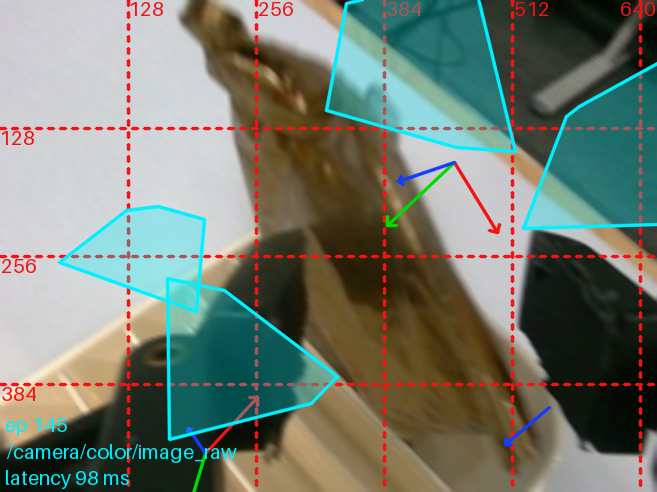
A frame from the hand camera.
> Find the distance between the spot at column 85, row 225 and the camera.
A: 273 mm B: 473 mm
A
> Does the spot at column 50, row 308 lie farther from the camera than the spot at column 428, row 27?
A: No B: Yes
A
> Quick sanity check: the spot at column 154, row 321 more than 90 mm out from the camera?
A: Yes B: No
A
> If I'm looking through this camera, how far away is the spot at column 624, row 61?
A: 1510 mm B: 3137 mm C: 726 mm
A
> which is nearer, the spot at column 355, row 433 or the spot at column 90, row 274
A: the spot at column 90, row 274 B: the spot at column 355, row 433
B
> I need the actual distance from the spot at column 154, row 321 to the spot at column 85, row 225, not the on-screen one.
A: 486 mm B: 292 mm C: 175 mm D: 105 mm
D
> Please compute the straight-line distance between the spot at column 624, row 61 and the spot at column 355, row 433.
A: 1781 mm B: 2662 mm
A
